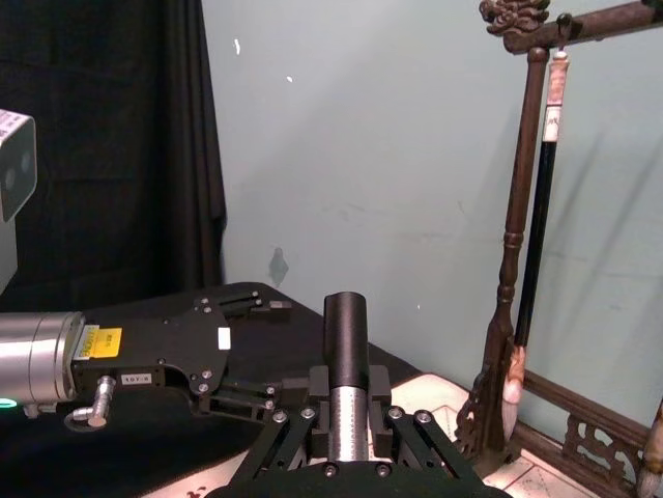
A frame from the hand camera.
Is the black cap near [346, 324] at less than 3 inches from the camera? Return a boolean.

False

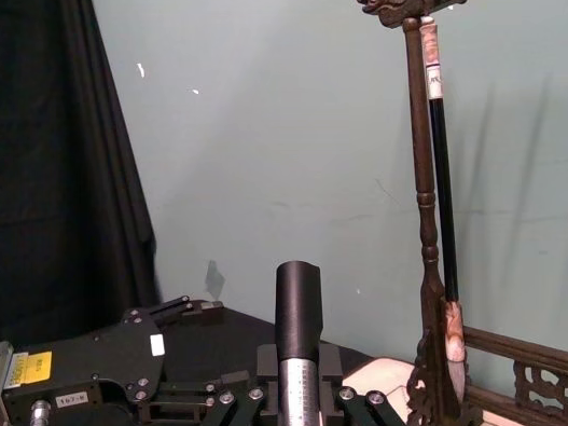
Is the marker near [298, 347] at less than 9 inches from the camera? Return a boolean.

True

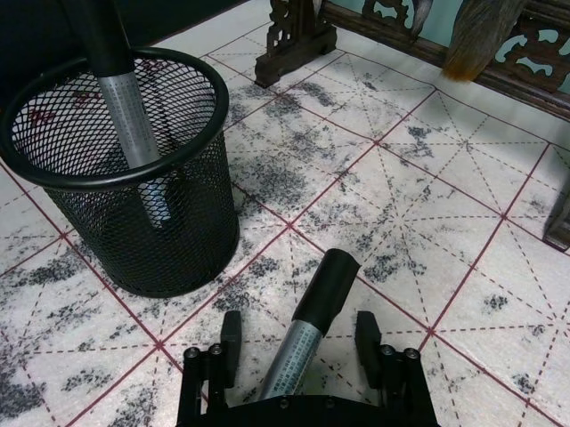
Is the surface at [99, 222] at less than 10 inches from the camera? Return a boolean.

True

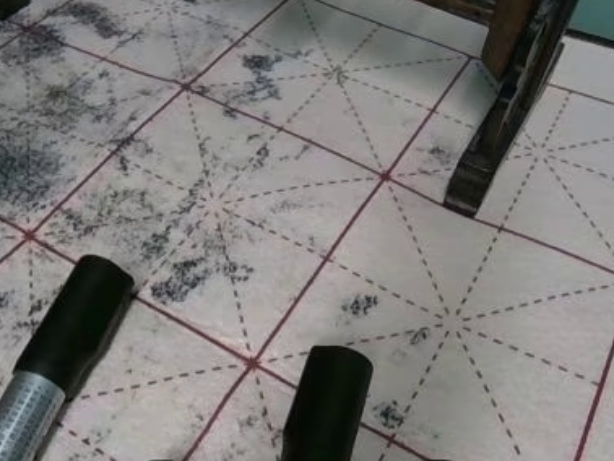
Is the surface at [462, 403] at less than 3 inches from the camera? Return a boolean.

False

